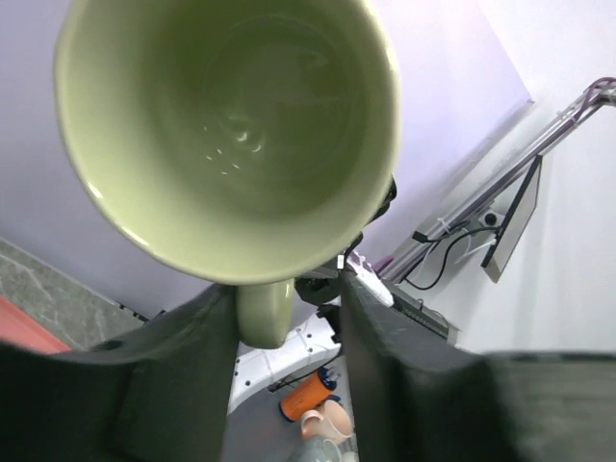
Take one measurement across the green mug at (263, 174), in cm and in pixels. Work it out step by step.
Real size ≈ 8.1 cm
Edges: (77, 174), (391, 174)
Size in pixels = 391 − 77 = 314 px
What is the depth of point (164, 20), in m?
0.111
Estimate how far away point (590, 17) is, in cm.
74.7
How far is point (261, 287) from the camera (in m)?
0.125
